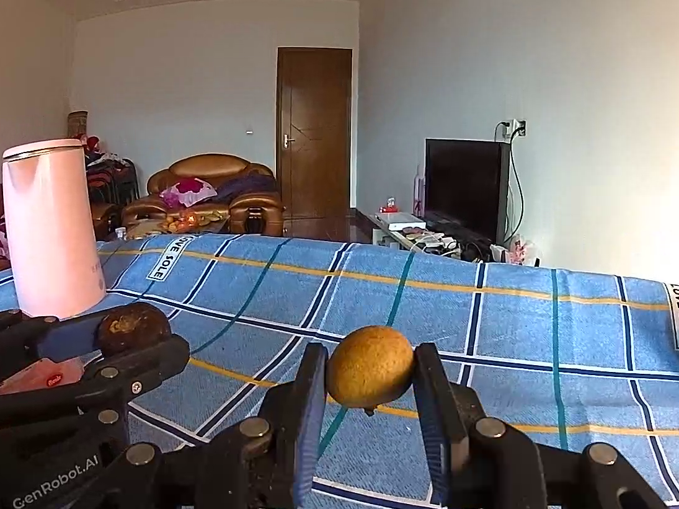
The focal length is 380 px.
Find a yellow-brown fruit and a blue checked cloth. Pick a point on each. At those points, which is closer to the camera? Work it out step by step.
Yellow-brown fruit: at (368, 372), depth ≈ 10.5 cm
Blue checked cloth: at (567, 356), depth ≈ 29.8 cm
Depths: 10.5 < 29.8
Closer to the camera: yellow-brown fruit
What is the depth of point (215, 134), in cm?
389.4
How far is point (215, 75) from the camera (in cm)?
371.7
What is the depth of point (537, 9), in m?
1.287
